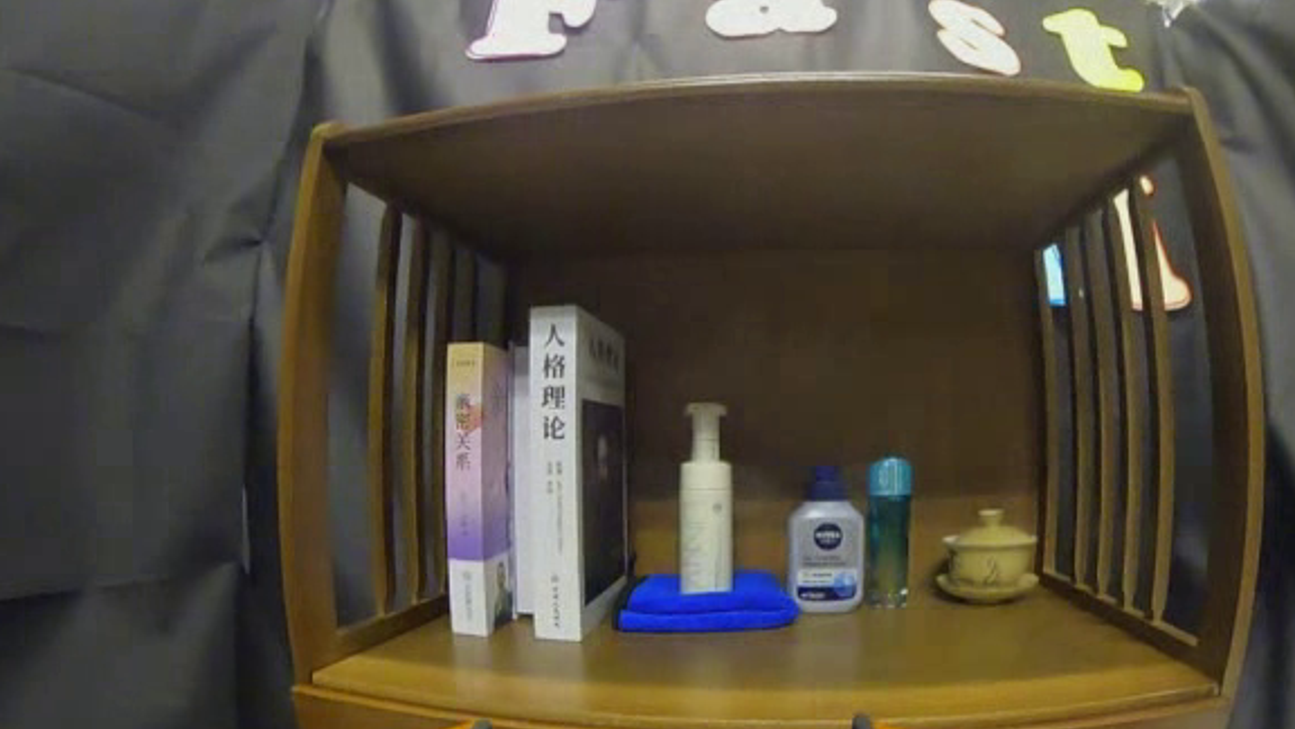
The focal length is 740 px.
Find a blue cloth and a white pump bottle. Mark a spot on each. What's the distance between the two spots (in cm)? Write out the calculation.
Blue cloth: pixel (756, 606), depth ~ 54.1 cm
White pump bottle: pixel (707, 475), depth ~ 60.3 cm
Difference across the image ~ 11.6 cm
Depth difference = 60.3 - 54.1 = 6.2 cm
Total distance = sqrt(difference across the image**2 + depth difference**2) = sqrt(11.6**2 + 6.2**2) = 13.2 cm
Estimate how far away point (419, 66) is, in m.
1.01
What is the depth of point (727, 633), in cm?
52.6
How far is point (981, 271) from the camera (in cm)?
68.0
